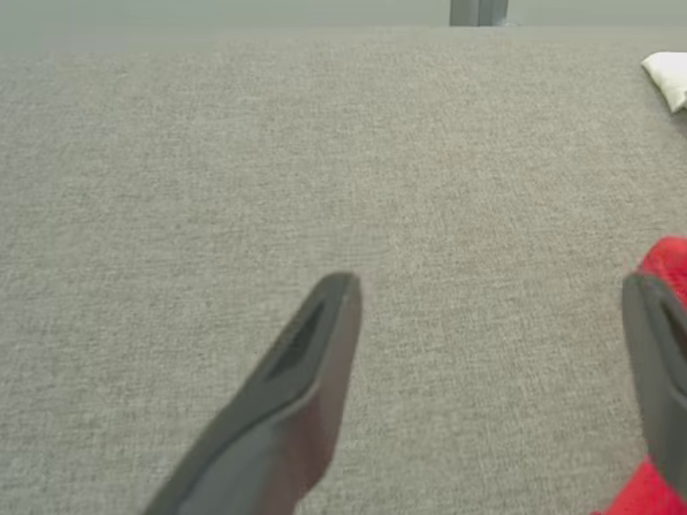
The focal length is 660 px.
Work out how far point [551, 291] is from the camera's viewpoint. Use inches. No need to be exact. Return JSON.
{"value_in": 9}
Depth of point [231, 479] from the viewer, in inches? No need to be exact. Return JSON.
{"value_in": 3}
Which one is farther, camera-wise: point [257, 109] or point [8, 483]? Return JSON.
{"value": "point [257, 109]"}
Give the depth of point [276, 386] relative to the camera. Use inches. No need to be exact. Return JSON.
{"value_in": 3}
How much distance separates the camera from point [131, 231], in inches? No need to be exact. Return JSON.
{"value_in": 10}
